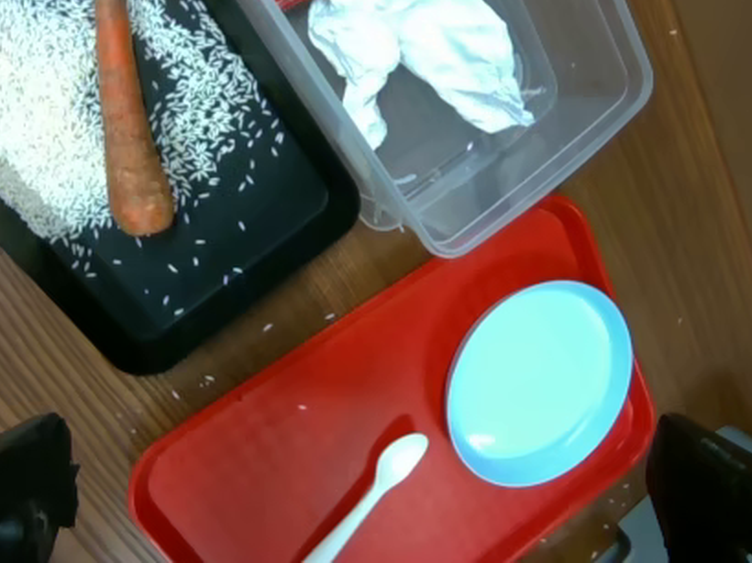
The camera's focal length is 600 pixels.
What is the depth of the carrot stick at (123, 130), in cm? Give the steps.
Real span ≈ 12.8 cm
Edges: (95, 14), (149, 233)
Span in pixels = √((149 − 95)² + (233 − 14)²) = 226 px
Distance from the camera = focal length × real span / span in pixels = 600 × 12.8 / 226 = 34.0 cm
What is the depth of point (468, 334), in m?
0.483
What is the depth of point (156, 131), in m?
0.372
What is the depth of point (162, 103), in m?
0.370
